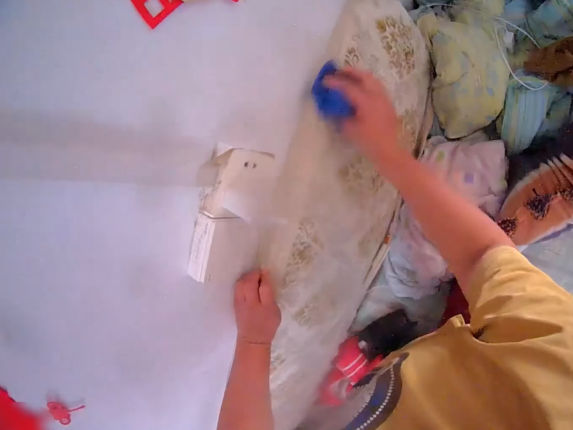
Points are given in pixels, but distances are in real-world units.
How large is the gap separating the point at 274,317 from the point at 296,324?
5.11 inches

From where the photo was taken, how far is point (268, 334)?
0.436 m

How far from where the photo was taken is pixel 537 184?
41.2cm

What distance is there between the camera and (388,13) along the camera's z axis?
370 mm

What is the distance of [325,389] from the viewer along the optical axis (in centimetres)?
83.4

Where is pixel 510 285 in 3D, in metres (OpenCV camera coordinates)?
(0.224, 0.075, 0.186)

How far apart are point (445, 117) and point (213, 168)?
67.9 cm

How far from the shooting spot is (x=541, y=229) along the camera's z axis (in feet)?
1.343

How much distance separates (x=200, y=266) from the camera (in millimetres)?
319

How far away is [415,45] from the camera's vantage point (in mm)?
459

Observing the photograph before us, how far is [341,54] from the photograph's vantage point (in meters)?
0.366

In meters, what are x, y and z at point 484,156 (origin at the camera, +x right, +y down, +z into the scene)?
(0.579, -0.175, 0.595)

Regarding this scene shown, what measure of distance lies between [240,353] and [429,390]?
1.081 ft

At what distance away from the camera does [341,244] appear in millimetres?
540

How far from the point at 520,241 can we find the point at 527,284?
1.419 feet

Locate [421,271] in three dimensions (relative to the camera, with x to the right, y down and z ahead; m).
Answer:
(0.447, 0.193, 0.780)
